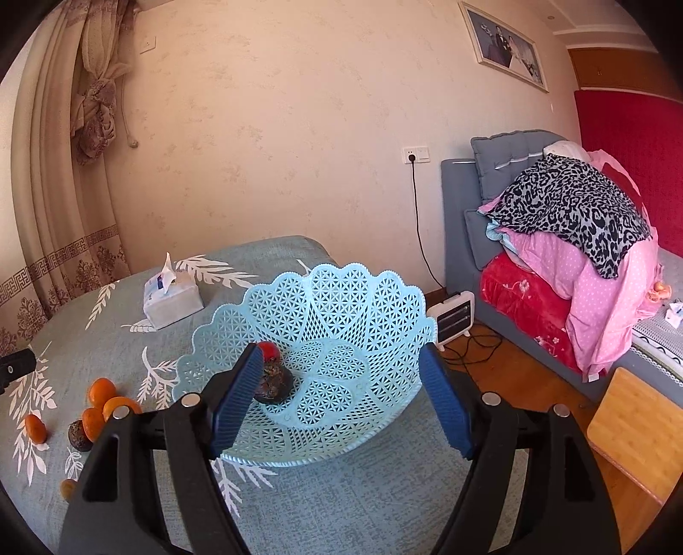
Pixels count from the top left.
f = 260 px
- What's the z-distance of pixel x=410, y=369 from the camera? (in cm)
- ~17.6 cm
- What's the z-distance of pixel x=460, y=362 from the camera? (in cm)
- ~112.3 cm
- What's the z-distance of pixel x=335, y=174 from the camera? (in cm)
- ~116.5 cm
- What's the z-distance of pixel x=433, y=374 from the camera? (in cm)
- ~9.4 cm
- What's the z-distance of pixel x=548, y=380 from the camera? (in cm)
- ~85.6 cm
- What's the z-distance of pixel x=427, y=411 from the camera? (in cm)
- ~16.9 cm
